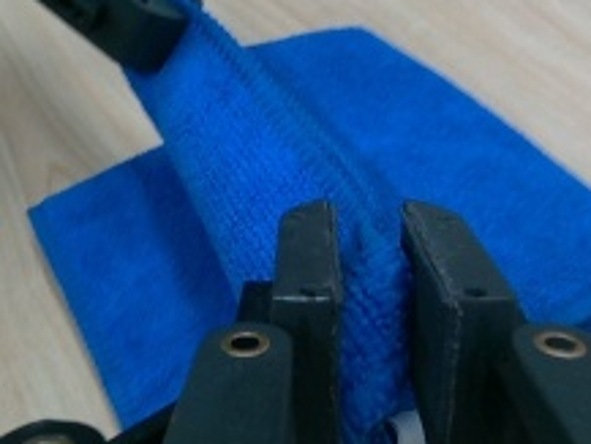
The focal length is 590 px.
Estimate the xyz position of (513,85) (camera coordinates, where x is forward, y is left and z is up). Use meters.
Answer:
(0.239, -0.090, 0.056)

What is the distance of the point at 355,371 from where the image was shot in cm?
8.8

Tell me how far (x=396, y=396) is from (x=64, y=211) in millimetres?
158

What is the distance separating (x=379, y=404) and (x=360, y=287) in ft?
0.058

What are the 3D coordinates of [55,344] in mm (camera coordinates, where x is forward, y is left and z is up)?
(188, 75, -38)

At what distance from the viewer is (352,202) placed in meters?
0.111

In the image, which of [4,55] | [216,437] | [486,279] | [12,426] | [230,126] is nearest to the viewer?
[216,437]

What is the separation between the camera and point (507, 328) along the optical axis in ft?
0.238

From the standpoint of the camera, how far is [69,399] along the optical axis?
0.176m

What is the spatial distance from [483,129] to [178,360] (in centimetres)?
12.6

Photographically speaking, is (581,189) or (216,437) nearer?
(216,437)

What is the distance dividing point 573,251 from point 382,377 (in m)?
0.099

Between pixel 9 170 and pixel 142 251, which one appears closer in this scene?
pixel 142 251

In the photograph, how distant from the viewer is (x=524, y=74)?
24.3cm

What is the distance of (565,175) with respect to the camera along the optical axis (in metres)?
0.181

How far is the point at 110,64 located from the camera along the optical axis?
27.8 centimetres

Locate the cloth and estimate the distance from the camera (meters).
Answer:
(499, 200), 0.179 meters

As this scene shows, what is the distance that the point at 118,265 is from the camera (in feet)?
0.636
